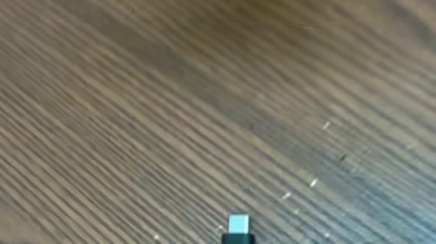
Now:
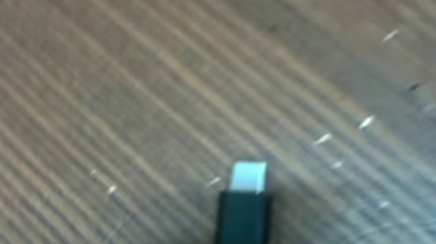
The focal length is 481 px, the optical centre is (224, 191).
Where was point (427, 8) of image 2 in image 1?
[349, 105]
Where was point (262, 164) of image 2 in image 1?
[246, 215]
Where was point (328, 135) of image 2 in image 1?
[289, 193]
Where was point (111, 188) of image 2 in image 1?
[156, 236]
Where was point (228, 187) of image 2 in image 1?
[227, 230]
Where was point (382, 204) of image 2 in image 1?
[326, 235]
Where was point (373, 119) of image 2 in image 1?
[317, 180]
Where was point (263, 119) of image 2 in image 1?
[248, 185]
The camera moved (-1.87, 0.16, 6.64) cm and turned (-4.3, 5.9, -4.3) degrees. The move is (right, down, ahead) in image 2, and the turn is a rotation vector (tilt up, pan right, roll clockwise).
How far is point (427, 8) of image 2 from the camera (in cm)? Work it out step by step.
Same point in image 1: (349, 105)
Lens distortion: small
Without the rotation = (349, 105) rotated by (4.3, -5.9, 4.3) degrees = (306, 77)
Parallax in x = 306 - 427 = -121 px
Pixels from centre = 306 - 224 = 82 px
Depth = (focal length * move right - pixels from centre * move ahead) / parallax = (481 * (-1.87) - 82 * 6.64) / (-121) = (-899.47 - 544.48) / (-121) = -1443.95 / (-121) = 11.9 cm
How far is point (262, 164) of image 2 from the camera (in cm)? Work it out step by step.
Same point in image 1: (246, 215)
Lens distortion: small
Without the rotation = (246, 215) rotated by (4.3, -5.9, 4.3) degrees = (196, 179)
Parallax in x = 196 - 262 = -66 px
Pixels from centre = 196 - 224 = -28 px
Depth = (focal length * move right - pixels from centre * move ahead) / parallax = (481 * (-1.87) - (-28) * 6.64) / (-66) = (-899.47 - (-185.92)) / (-66) = -713.55 / (-66) = 10.8 cm
